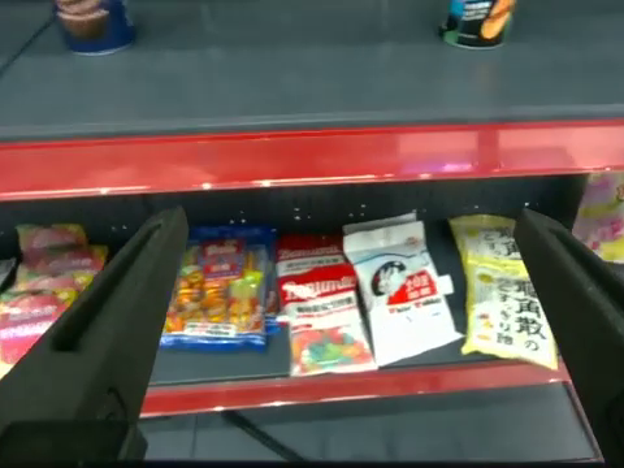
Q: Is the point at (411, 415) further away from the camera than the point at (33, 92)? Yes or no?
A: Yes
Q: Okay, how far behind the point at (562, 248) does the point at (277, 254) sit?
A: It's 64.3 cm deeper.
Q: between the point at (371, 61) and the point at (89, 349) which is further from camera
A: I'd go with the point at (371, 61).
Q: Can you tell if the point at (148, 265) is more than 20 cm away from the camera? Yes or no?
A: No
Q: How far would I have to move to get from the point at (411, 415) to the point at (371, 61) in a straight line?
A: ~80.6 cm
